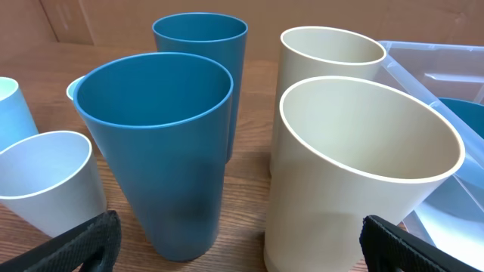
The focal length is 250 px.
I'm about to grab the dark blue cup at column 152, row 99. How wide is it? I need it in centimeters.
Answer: about 7.6 cm
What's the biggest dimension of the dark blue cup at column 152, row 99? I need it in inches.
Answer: about 5.3 in
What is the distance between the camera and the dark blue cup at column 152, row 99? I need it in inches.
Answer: about 7.4 in
